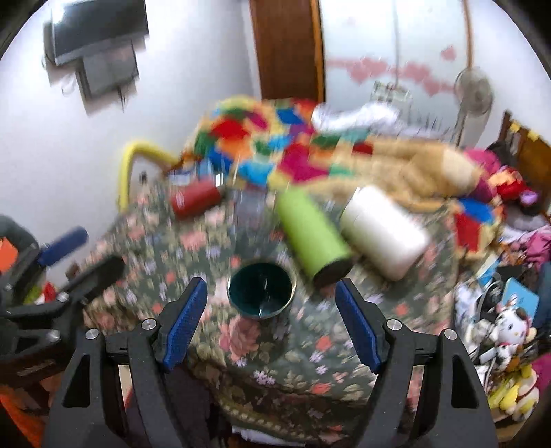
(1) Which has more distance from the camera: the point at (x=342, y=274) or the floral tablecloth @ (x=310, y=345)? Answer in JSON.
Solution: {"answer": "point at (x=342, y=274)"}
(2) Say which is more distant from the camera: the dark teal cup @ (x=262, y=288) or the point at (x=341, y=159). Answer in JSON.
Solution: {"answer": "point at (x=341, y=159)"}
(3) what depth is the point at (x=136, y=216) at
Use cm. No need to be exact. Answer in JSON.
Solution: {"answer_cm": 53}
(4) How far off is the floral tablecloth @ (x=310, y=345) from the dark teal cup @ (x=262, y=288)? Use cm. No need to be exact. Answer in JSON.
Solution: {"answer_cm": 10}
(5) Work out whether the point at (x=133, y=336) or the point at (x=162, y=156) is the more distant one. Answer in JSON.
Solution: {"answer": "point at (x=162, y=156)"}
